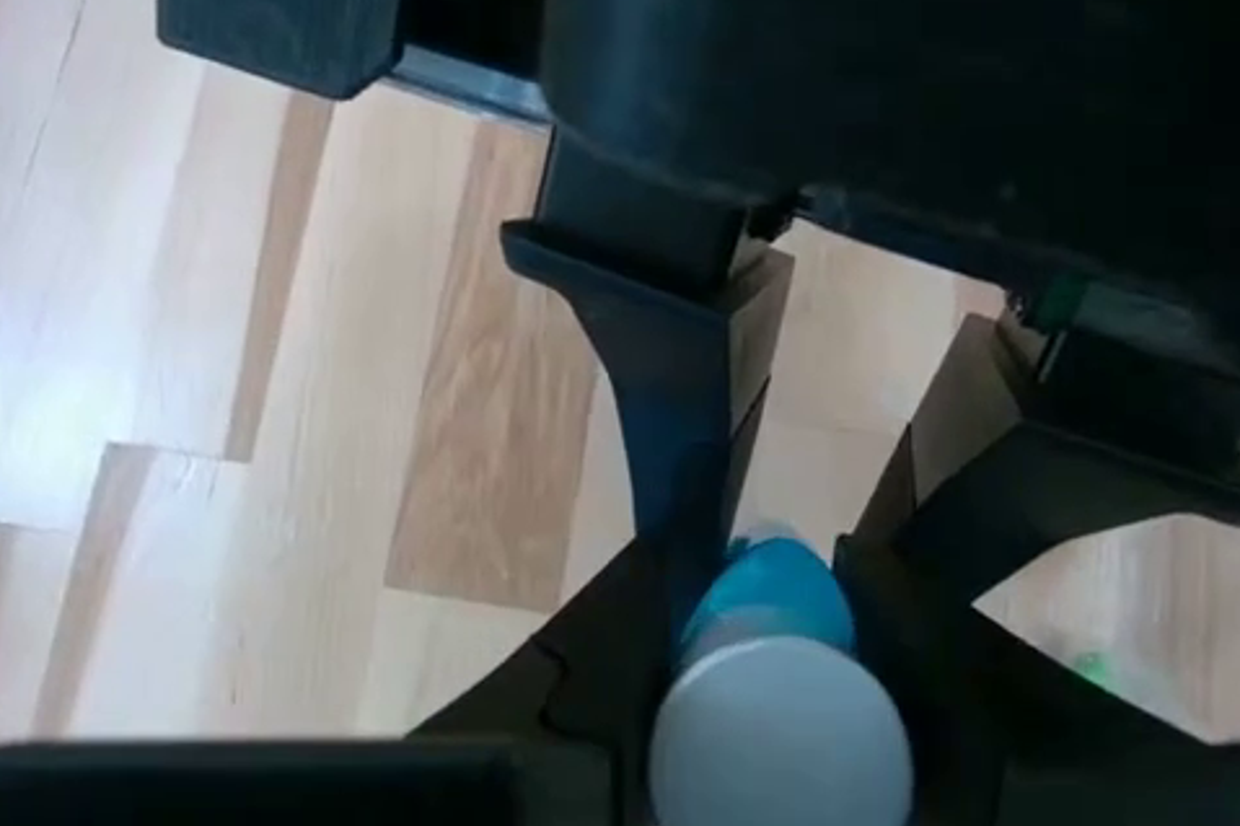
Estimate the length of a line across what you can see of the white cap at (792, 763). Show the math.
Physical size ~ 2.1 cm
Opposite edges: (651, 763), (909, 763)
Apparent size = 909 - 651 = 258 px
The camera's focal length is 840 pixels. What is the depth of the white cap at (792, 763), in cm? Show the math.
Depth = focal length * physical size / apparent size = 840 * 2.1 / 258 = 6.8 cm
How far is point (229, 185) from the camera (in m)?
0.236
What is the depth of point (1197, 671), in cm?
18.7
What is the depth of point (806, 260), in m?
0.213
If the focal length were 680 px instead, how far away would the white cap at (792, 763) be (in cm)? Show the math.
Depth = focal length * physical size / apparent size = 680 * 2.1 / 258 = 5.5 cm
